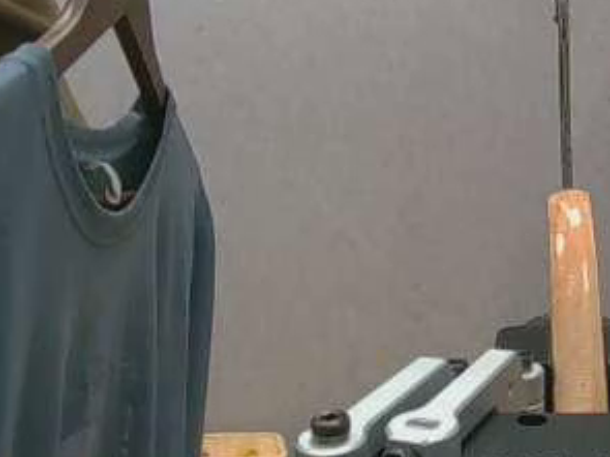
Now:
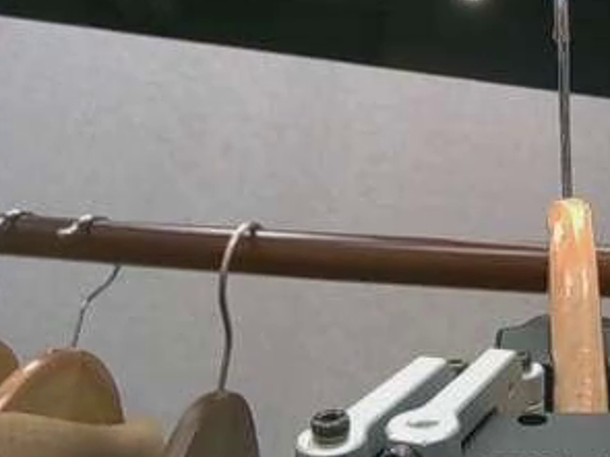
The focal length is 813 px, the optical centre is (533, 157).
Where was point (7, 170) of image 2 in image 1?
out of view
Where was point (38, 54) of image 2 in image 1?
out of view
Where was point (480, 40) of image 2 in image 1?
out of view
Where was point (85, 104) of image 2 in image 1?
out of view
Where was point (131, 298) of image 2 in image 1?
out of view
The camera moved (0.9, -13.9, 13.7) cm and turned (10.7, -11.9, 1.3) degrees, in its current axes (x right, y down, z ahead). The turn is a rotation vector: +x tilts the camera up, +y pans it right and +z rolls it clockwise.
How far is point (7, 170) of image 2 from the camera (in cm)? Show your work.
Same point in image 1: out of view, so can't triangulate
Depth ≈ 126.7 cm
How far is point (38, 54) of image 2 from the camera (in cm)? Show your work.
Same point in image 1: out of view, so can't triangulate
Depth ≈ 130.7 cm
